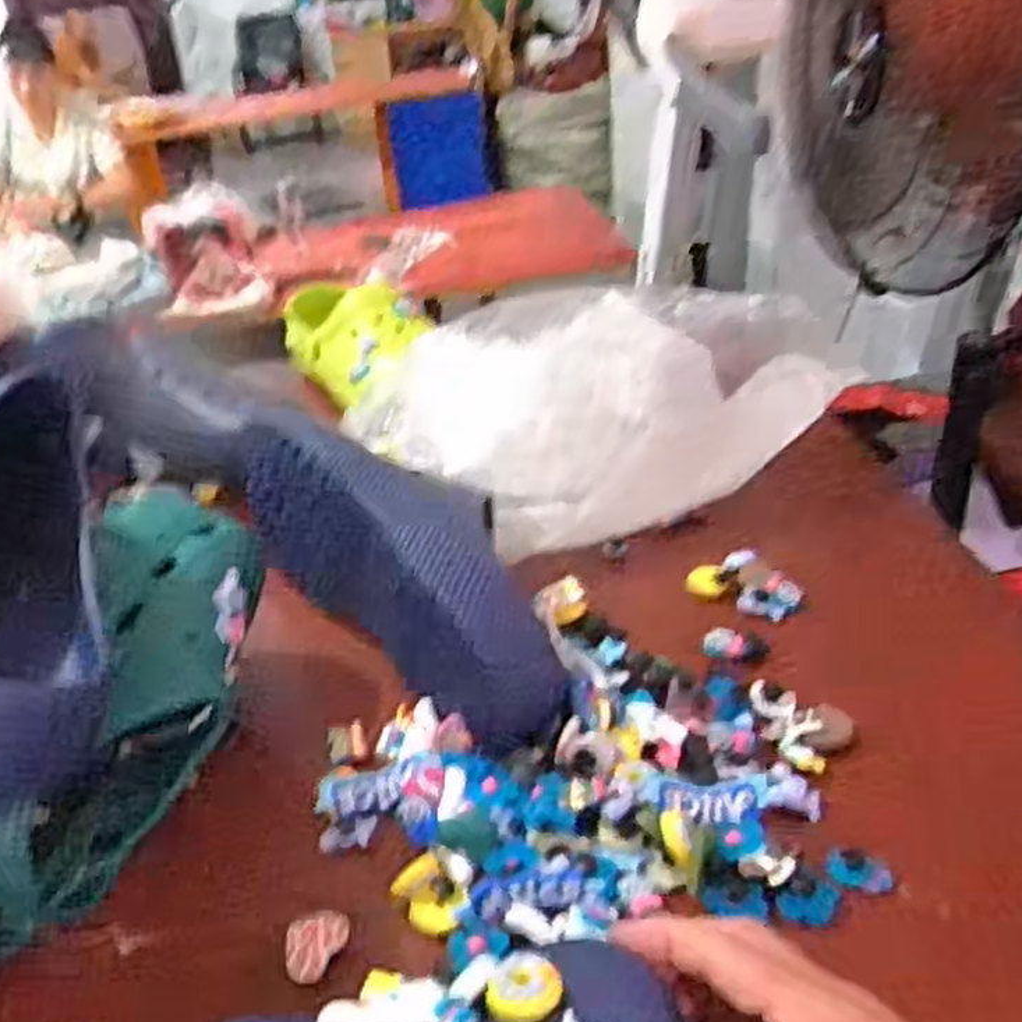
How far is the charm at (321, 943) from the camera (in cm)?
41.7
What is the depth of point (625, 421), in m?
0.629
